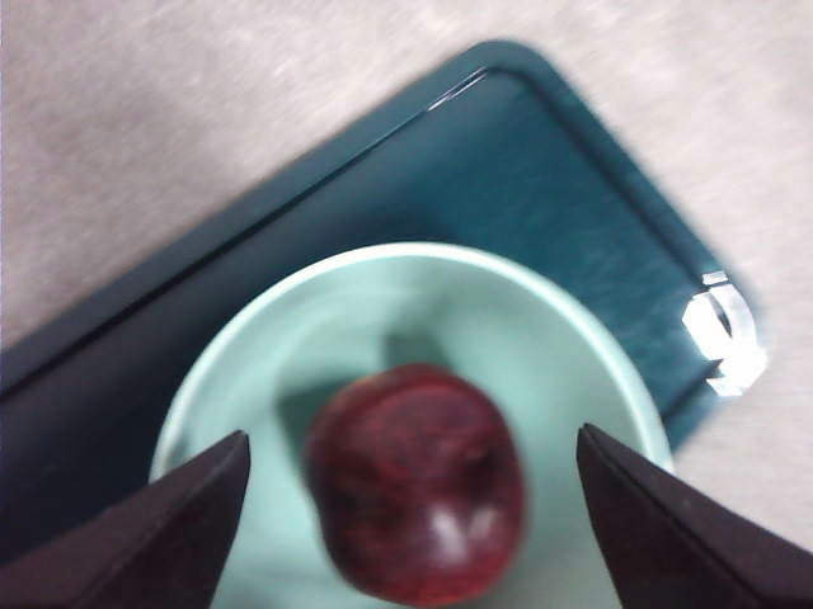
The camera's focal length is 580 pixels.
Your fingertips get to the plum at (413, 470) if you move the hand 0.002m to the left, 0.017m down and 0.014m forward.
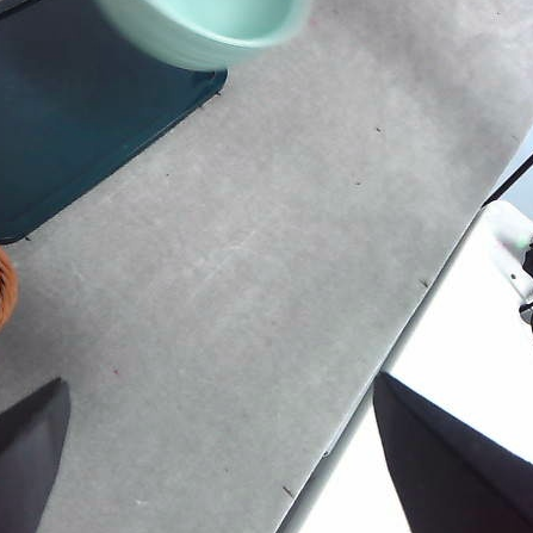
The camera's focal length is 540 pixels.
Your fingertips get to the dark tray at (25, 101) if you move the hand 0.149m to the left, 0.040m up and 0.318m forward.
